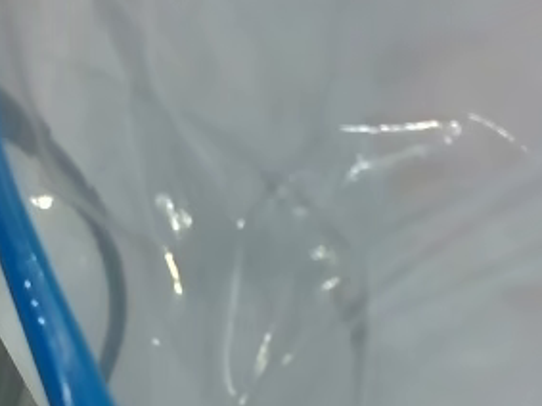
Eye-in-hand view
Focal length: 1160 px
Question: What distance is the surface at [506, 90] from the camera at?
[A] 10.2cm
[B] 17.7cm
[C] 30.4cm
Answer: [C]

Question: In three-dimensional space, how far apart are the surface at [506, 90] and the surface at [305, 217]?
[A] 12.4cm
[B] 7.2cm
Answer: [B]

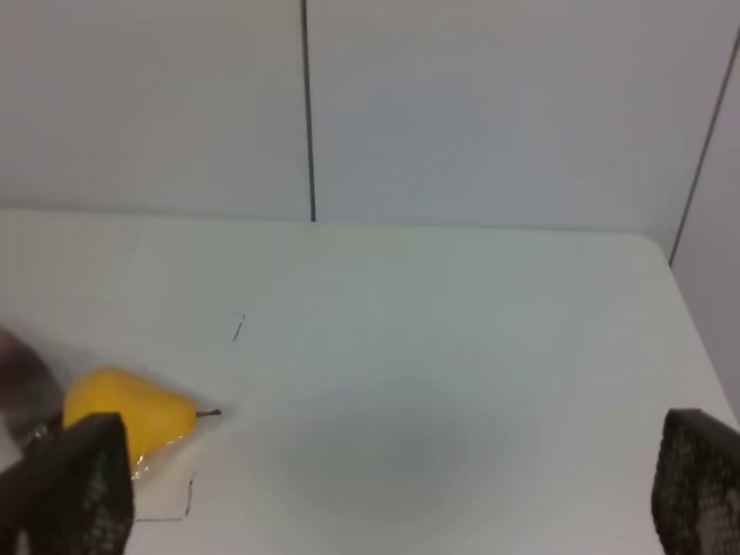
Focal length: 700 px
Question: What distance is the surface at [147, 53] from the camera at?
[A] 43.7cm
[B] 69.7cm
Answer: [B]

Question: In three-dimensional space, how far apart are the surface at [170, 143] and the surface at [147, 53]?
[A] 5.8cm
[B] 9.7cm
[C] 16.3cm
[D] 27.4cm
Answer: [B]

